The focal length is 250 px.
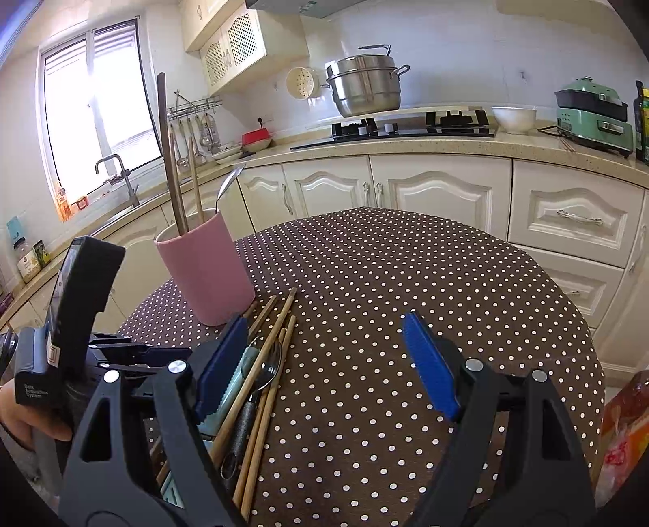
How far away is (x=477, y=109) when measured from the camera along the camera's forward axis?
2.013ft

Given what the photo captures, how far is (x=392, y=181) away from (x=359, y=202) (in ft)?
0.48

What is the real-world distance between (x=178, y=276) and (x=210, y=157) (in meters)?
1.66

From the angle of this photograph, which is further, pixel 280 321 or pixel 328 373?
pixel 280 321

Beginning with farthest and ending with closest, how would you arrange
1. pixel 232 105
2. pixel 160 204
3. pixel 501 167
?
pixel 232 105, pixel 160 204, pixel 501 167

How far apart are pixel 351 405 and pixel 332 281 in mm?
149

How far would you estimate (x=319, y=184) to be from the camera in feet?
2.85

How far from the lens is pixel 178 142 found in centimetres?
137.5

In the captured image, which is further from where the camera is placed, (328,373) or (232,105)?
(232,105)

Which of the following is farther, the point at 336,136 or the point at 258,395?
the point at 336,136

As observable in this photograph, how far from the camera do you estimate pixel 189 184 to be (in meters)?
1.03

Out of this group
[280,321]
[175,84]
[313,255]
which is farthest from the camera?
[175,84]

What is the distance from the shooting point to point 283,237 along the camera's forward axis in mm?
410

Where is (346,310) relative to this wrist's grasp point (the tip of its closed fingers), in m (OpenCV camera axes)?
(0.018, 0.020, 0.103)

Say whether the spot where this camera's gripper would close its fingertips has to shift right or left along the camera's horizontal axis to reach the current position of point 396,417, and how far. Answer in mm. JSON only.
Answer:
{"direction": "right", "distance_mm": 44}

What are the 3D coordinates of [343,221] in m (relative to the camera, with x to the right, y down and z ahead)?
(0.029, -0.049, 0.410)

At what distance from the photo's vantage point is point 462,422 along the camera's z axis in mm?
47

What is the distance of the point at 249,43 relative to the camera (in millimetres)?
972

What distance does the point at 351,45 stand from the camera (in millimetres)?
972

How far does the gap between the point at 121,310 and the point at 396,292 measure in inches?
47.36

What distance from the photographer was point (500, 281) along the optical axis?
0.20 meters

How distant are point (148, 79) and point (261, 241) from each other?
176.6cm

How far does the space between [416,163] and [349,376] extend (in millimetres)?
580

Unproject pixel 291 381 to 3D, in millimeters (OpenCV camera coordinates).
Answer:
(-27, 101, 175)

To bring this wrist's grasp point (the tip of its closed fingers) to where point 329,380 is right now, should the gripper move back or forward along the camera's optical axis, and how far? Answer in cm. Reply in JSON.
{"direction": "forward", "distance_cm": 4.0}

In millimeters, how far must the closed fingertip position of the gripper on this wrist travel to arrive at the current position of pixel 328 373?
73

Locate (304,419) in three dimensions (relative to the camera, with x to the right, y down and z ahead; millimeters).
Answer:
(-15, 116, 144)
